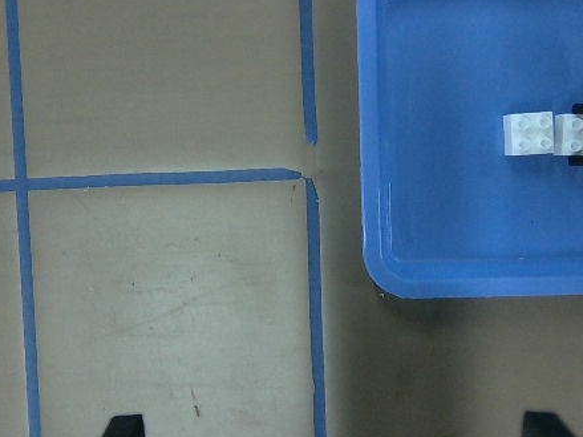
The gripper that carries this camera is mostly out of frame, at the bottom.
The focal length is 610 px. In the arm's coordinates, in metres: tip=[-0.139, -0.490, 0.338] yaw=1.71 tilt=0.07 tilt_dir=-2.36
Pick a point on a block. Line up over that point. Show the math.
Block: at (529, 130)
Where the gripper would land: (323, 248)
Offset right in the image ~ 0.159 m
Offset up in the image ~ 0.094 m
Image right, in the arm's axes = (cos(yaw), sin(yaw)) = (cos(1.71), sin(1.71)) = (-0.139, 0.990)
Image up, in the arm's axes = (-sin(yaw), cos(yaw)) = (-0.990, -0.139)
Move = offset right * image right + offset up * image up = 0.159 * (-0.139, 0.990) + 0.094 * (-0.990, -0.139) = (-0.115, 0.144) m
Goal = tip + move = (-0.139, -0.490) + (-0.115, 0.144) = (-0.254, -0.346) m
Distance to move = sqrt((-0.115)**2 + 0.144**2) = 0.184 m
Lined up already (within 0.02 m)? 0.184 >= 0.02, so no
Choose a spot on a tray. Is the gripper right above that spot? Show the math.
Tray: at (481, 31)
Where the gripper would land: (323, 248)
Offset right in the image ~ 0.126 m
Offset up in the image ~ 0.174 m
Image right, in the arm's axes = (cos(yaw), sin(yaw)) = (cos(1.71), sin(1.71)) = (-0.139, 0.990)
Image up, in the arm's axes = (-sin(yaw), cos(yaw)) = (-0.990, -0.139)
Move = offset right * image right + offset up * image up = 0.126 * (-0.139, 0.990) + 0.174 * (-0.990, -0.139) = (-0.190, 0.101) m
Goal = tip + move = (-0.139, -0.490) + (-0.190, 0.101) = (-0.329, -0.389) m
Distance to move = sqrt((-0.190)**2 + 0.101**2) = 0.215 m
Lined up (within 0.02 m)? 0.215 >= 0.02, so no
